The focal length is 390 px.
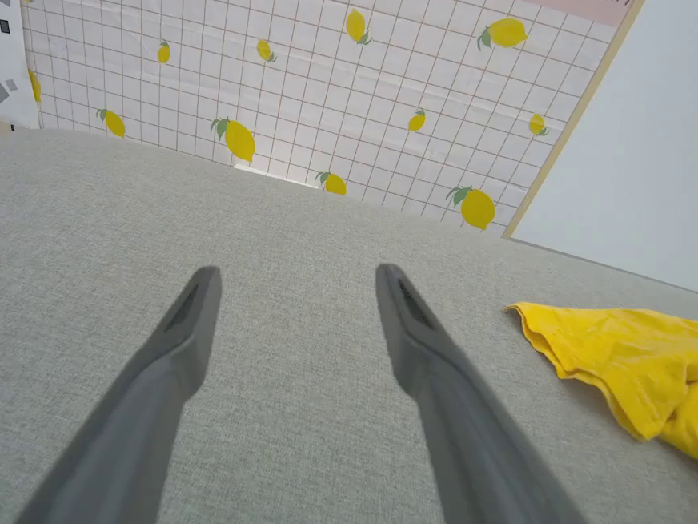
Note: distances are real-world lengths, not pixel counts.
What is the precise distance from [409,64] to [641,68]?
0.55m

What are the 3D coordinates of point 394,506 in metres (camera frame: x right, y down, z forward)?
(0.020, 0.110, 0.182)

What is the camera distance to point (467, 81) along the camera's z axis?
818 millimetres

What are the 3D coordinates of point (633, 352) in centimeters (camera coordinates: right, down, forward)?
(18.4, 5.9, 28.5)

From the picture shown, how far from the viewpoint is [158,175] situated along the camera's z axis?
1.174ft

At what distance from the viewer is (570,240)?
1.19 meters

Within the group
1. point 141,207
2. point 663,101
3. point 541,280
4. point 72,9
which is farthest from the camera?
point 663,101

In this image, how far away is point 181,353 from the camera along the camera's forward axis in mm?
78

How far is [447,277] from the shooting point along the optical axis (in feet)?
1.13

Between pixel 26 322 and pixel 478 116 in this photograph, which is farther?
pixel 478 116

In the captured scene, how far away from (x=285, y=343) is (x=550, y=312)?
0.669 ft

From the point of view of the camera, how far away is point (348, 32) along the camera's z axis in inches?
30.61

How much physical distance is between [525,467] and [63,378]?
0.20m

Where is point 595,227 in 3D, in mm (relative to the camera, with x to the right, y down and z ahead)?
(661, -94, 1166)

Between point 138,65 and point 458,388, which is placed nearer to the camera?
point 458,388

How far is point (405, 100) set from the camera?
2.763 feet

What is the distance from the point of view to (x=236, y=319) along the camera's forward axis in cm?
23.6

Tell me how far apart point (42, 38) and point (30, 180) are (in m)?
0.82

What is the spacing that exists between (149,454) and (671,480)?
292mm

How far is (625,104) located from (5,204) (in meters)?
1.21

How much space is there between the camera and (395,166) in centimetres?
92.1

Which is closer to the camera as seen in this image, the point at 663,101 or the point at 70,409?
the point at 70,409

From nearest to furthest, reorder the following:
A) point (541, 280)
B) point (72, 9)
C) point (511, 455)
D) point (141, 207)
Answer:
1. point (511, 455)
2. point (141, 207)
3. point (541, 280)
4. point (72, 9)
